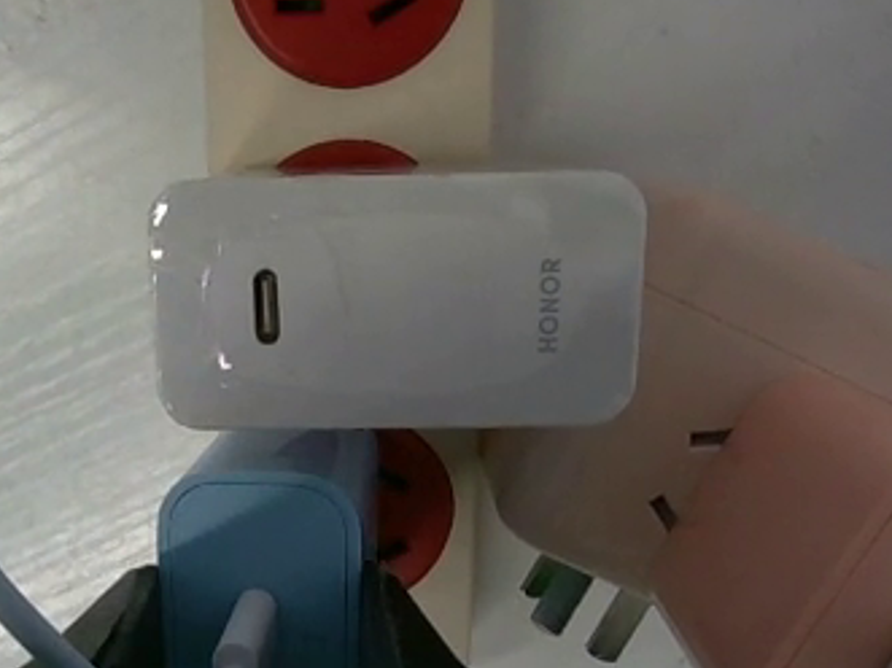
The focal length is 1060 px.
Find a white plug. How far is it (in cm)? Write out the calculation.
Pixel: (359, 300)
Opposite edges: (157, 303), (640, 298)
Size in the image = √((640 - 157)² + (303 - 298)²) = 483 px
Physical size ≈ 5.4 cm
Depth = focal length × physical size / size in the image = 1060 × 5.4 / 483 = 11.9 cm
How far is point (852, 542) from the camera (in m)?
0.12
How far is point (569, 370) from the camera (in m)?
0.12
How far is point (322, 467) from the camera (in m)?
0.14
